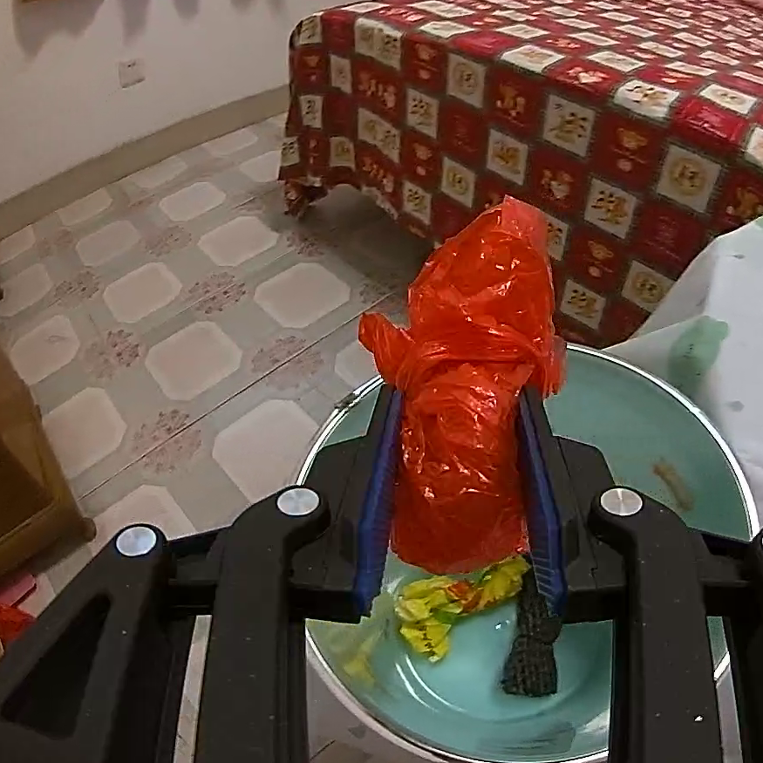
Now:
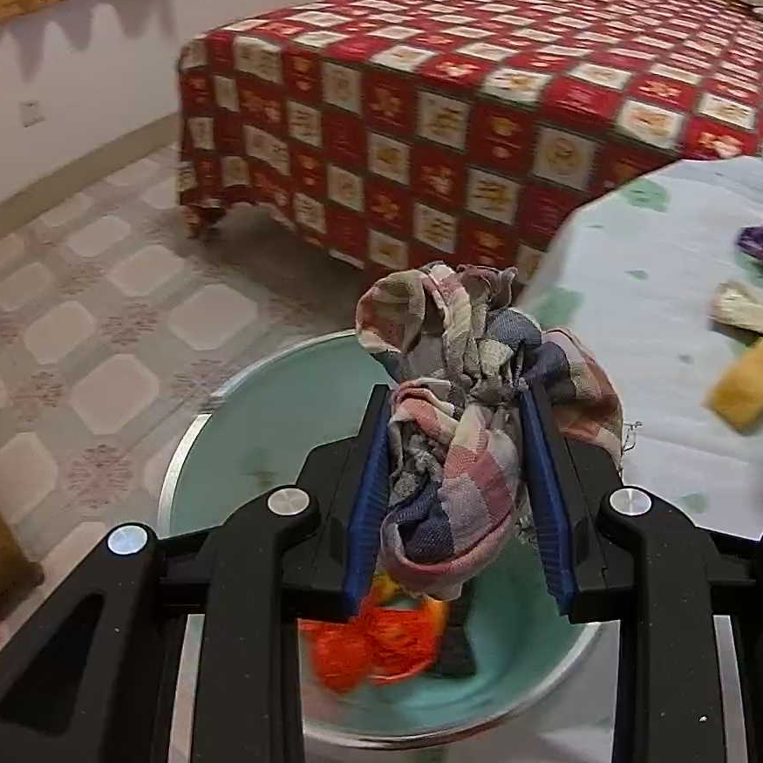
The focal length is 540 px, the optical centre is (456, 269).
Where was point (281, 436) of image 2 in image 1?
hidden
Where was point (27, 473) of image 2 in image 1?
[92, 428]
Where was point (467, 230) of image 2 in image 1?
[580, 239]
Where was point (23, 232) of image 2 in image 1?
[113, 189]
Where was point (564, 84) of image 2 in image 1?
[694, 103]
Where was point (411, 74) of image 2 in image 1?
[539, 75]
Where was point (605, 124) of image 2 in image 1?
[733, 149]
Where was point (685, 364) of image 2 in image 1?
out of view
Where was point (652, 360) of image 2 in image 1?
out of view
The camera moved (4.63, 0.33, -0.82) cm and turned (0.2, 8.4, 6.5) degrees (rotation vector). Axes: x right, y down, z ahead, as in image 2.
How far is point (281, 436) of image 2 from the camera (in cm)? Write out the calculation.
Same point in image 1: hidden, so can't triangulate
Depth by eye ≈ 30.6 cm
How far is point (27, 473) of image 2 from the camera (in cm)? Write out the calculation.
Same point in image 1: (92, 428)
Lens distortion: too large to triangulate
Depth by eye ≈ 74.8 cm
